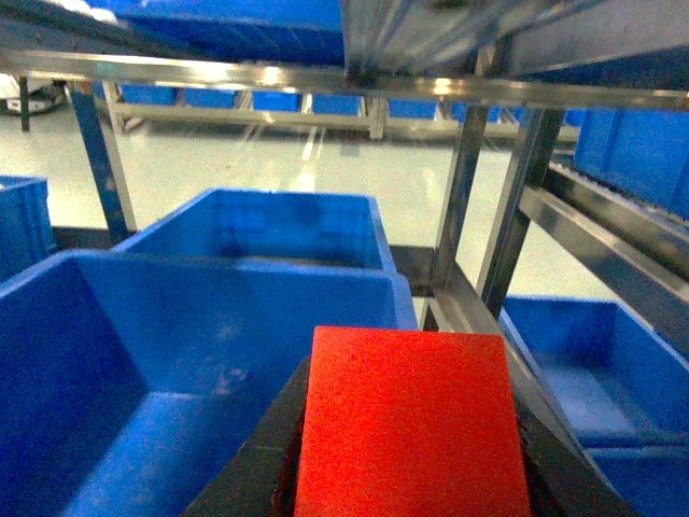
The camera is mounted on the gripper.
The camera is separated from the large deep blue crate at pixel 129,367 by 492 mm.
The spot at pixel 612,213 sits 591 mm from the camera.
Out of the spot at pixel 422,260 and the magnetic block at pixel 409,425, the one further from the camera is the spot at pixel 422,260.
The distance between the lens and the spot at pixel 218,487 is 61 mm.
From the lens, the spot at pixel 184,476 is about 410 mm away.
From where the picture was taken, the spot at pixel 113,353 is about 484 mm away.
